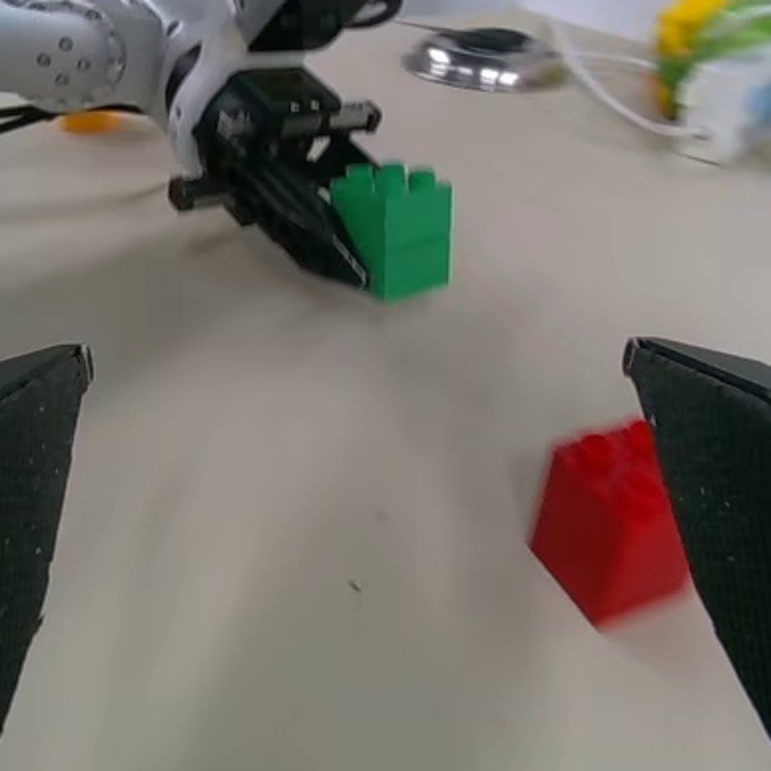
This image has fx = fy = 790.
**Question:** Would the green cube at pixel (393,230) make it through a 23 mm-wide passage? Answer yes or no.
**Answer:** No

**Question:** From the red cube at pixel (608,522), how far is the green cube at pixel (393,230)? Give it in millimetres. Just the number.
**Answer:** 150

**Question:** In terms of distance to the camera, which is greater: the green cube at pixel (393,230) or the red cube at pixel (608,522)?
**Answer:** green cube

